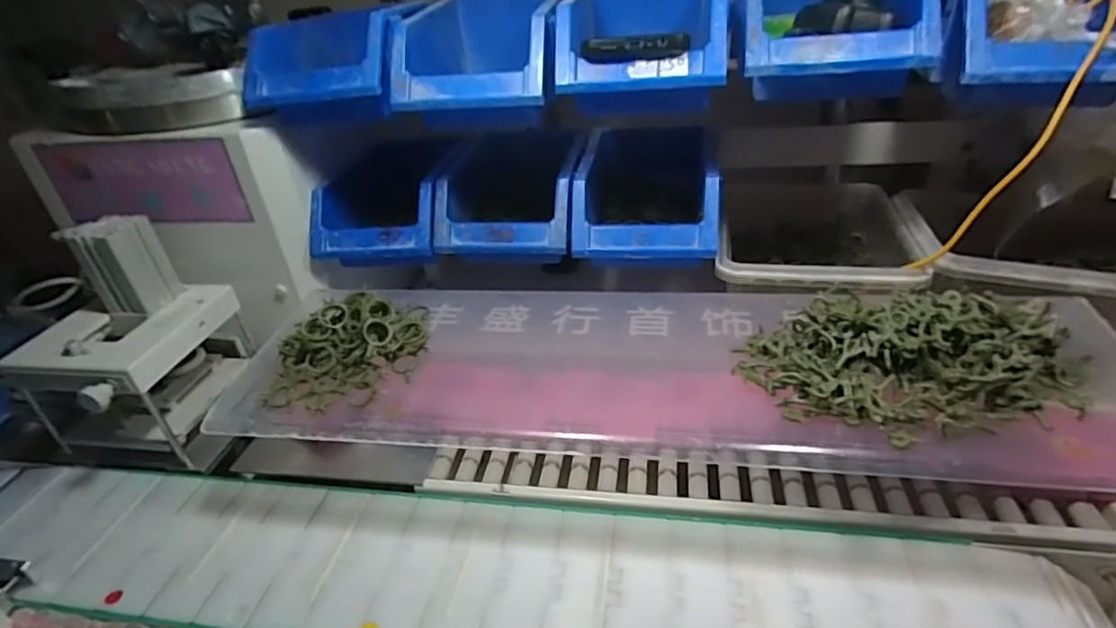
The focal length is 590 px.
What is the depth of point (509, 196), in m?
0.537
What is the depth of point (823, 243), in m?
0.530
